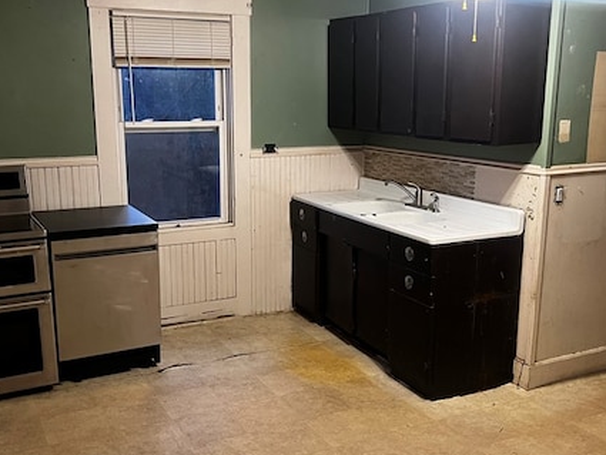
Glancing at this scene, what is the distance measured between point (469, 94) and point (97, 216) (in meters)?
2.21

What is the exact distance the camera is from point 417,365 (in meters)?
3.69

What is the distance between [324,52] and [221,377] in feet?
7.79

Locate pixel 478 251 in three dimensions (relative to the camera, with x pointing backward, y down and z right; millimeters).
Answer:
(-3599, 126, 905)

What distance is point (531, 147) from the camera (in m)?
3.66

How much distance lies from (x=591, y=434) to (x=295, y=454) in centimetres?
143

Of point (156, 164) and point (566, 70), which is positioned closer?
point (566, 70)

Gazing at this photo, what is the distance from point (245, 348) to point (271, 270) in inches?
31.7

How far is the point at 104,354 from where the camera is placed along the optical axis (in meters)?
3.86

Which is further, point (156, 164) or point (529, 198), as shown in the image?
point (156, 164)

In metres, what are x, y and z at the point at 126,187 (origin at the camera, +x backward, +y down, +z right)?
(-4.43, -0.26, -1.14)

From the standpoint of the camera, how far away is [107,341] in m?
3.85

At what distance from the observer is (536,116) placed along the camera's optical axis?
358 centimetres

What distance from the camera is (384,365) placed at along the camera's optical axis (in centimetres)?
410

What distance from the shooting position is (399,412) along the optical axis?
138 inches

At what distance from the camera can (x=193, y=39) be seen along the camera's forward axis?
14.5 ft

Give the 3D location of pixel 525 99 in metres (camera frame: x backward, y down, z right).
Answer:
(-3.54, -0.64, 1.12)

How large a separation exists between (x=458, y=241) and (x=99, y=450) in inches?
78.9

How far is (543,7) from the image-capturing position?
3.49 meters

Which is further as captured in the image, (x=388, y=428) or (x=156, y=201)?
(x=156, y=201)

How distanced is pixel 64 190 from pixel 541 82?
9.19 ft
